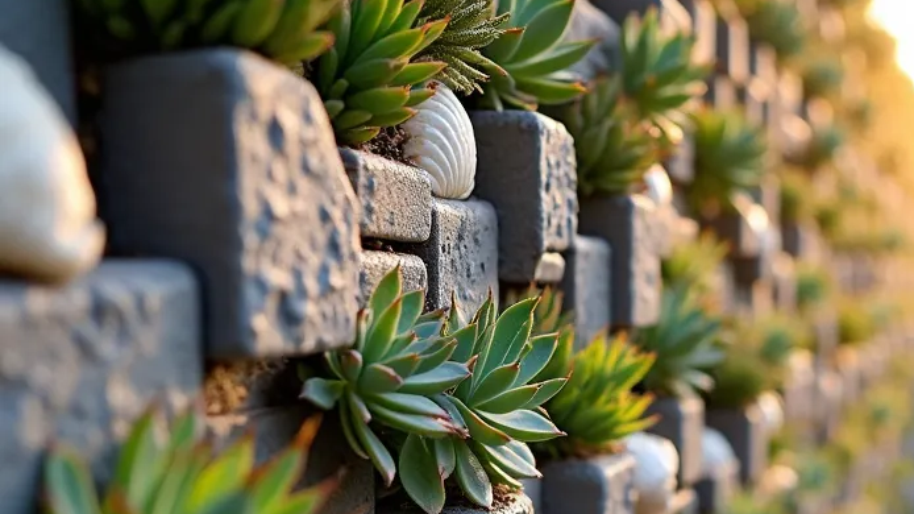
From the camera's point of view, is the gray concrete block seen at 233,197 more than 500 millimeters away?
yep
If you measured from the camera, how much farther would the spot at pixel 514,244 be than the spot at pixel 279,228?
around 316 millimeters
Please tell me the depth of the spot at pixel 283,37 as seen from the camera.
around 734 millimeters
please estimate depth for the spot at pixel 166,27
around 708 millimeters
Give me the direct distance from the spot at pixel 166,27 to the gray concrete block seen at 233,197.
around 68 millimeters
